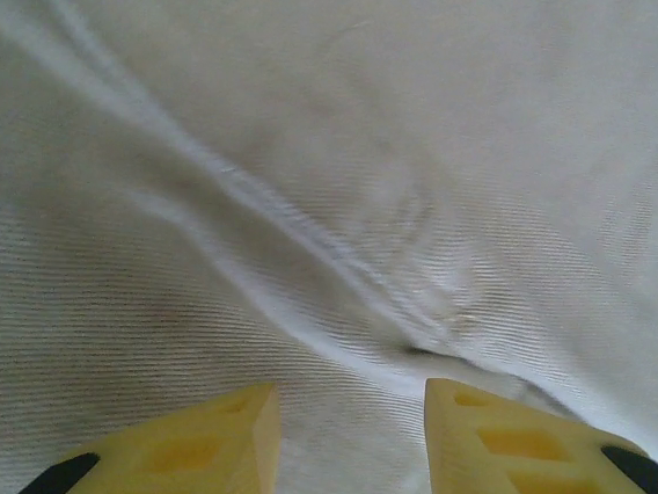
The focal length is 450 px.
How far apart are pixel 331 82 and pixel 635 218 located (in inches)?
6.18

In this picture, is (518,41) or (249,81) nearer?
(249,81)

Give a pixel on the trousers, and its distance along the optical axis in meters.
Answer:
(314, 248), 0.131 meters

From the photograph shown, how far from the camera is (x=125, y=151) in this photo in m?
0.108

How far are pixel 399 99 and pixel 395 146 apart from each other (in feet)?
0.049

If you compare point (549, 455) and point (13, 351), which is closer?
point (549, 455)

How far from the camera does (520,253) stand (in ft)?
0.549

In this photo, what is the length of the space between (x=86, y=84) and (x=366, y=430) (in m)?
0.123

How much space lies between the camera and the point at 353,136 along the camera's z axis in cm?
13.4

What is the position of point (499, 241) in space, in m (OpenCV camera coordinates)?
(0.062, -0.002, 0.162)

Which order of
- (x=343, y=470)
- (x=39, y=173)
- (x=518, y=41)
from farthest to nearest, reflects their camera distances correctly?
(x=518, y=41)
(x=343, y=470)
(x=39, y=173)

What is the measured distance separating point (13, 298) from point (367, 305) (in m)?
0.091

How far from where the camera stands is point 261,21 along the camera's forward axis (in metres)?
0.120

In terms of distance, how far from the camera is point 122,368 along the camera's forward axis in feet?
0.363

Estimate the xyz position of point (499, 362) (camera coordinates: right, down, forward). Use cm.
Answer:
(6.3, 4.3, 16.5)

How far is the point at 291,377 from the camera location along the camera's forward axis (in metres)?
0.130

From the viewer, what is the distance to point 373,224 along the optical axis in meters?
0.139

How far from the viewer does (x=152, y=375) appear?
0.114 m
